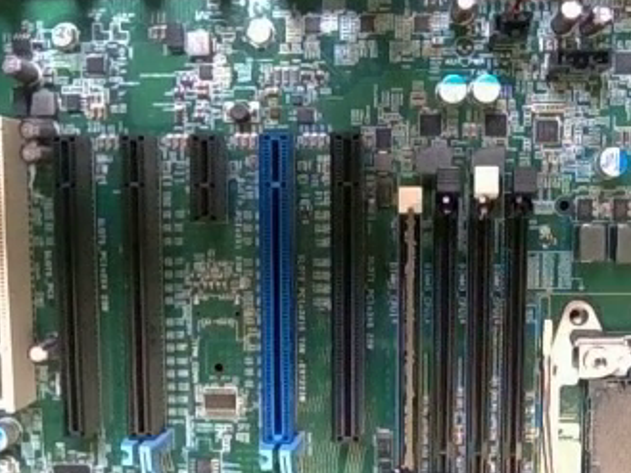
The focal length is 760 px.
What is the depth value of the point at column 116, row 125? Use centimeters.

23.2 centimetres

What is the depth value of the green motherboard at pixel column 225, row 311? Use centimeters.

22.9 centimetres

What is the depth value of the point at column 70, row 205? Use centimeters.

22.4 centimetres

